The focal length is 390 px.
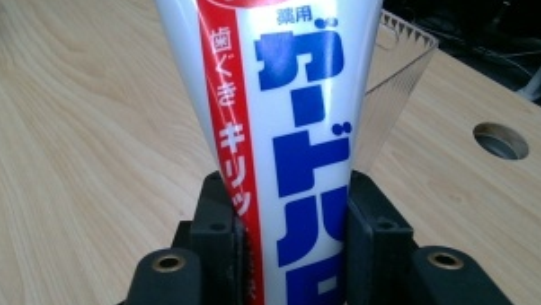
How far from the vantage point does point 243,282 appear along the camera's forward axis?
81 millimetres

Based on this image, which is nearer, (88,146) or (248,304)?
(248,304)

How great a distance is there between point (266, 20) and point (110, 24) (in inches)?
16.74

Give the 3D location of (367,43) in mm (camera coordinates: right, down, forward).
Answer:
(20, -22, 81)

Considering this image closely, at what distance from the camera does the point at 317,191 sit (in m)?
0.081

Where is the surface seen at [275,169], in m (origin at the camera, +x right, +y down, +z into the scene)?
(0.001, 0.003, 0.078)

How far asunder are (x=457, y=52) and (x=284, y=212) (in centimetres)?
189.8

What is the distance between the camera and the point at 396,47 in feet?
0.875

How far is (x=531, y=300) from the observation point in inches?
10.22

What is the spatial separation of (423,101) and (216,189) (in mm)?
356

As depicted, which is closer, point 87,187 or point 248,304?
point 248,304

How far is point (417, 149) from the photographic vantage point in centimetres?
34.8

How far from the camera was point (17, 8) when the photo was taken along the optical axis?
44.5cm

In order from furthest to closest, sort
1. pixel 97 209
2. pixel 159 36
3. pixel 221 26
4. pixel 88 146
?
pixel 159 36 > pixel 88 146 > pixel 97 209 > pixel 221 26

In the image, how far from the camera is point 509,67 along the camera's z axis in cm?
170.2

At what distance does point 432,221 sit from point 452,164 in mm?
70

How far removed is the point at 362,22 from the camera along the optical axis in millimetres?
79

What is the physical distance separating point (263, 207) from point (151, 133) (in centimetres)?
26.9

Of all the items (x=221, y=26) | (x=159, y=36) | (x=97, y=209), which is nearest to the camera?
(x=221, y=26)

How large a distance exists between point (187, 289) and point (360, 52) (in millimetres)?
55

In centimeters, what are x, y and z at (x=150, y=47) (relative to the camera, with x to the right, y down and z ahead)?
(-12.8, -11.2, 41.5)

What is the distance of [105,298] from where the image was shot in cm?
22.8

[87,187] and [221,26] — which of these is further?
[87,187]
